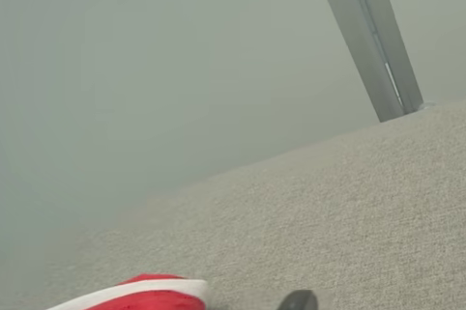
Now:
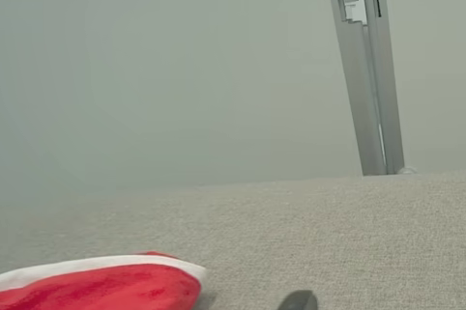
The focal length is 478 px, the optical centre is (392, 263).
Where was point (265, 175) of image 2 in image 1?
[279, 147]
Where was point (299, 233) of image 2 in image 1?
[310, 210]
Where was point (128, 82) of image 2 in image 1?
[116, 84]
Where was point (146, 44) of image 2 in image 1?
[121, 38]
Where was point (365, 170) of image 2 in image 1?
[381, 116]
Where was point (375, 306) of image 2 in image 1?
[412, 287]
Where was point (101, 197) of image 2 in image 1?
[108, 214]
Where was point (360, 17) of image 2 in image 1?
out of view
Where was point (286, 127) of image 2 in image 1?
[288, 90]
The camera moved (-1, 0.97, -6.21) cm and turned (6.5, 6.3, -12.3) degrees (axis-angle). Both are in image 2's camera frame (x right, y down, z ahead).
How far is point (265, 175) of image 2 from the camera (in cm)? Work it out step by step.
In image 1: (279, 147)
Lens distortion: small
With the camera's turn undone = (279, 147) rotated by (-6.5, -6.3, 12.3) degrees = (248, 173)
Parallax in x = 248 - 265 = -17 px
Pixels from centre = 248 - 392 = -144 px
Depth = (focal length · move right - pixels from centre · move ahead) / parallax = (478 · (-1) - (-144) · (-6.21)) / (-17) = (-478 - 894.24) / (-17) = -1372.24 / (-17) = 80.7 cm
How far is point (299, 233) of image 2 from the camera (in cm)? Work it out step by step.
In image 1: (310, 210)
Lens distortion: small
With the camera's turn undone = (310, 210) rotated by (-6.5, -6.3, 12.3) degrees = (264, 241)
Parallax in x = 264 - 299 = -35 px
Pixels from centre = 264 - 392 = -128 px
Depth = (focal length · move right - pixels from centre · move ahead) / parallax = (478 · (-1) - (-128) · (-6.21)) / (-35) = (-478 - 794.88) / (-35) = -1272.88 / (-35) = 36.4 cm
